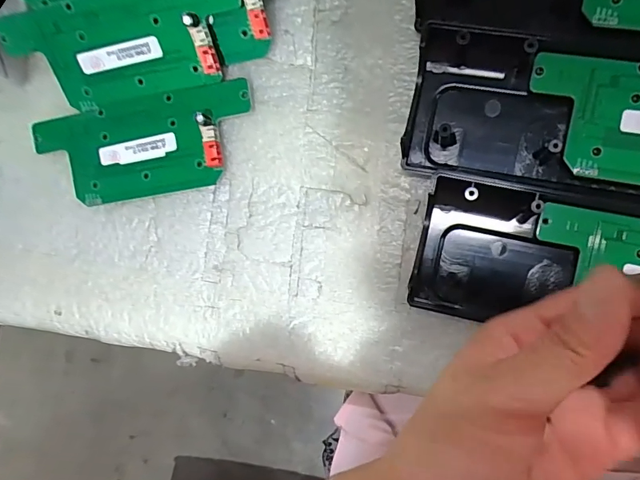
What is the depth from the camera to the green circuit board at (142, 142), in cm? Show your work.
Opposite edges: (34, 149), (251, 104)
Physical size parallel to the image plane ≈ 12.7 cm
Size in pixels = √((251 - 34)² + (149 - 104)²) = 222 px
Focal length ≈ 430 px
Distance = focal length × physical size / size in pixels = 430 × 12.7 / 222 = 24.6 cm
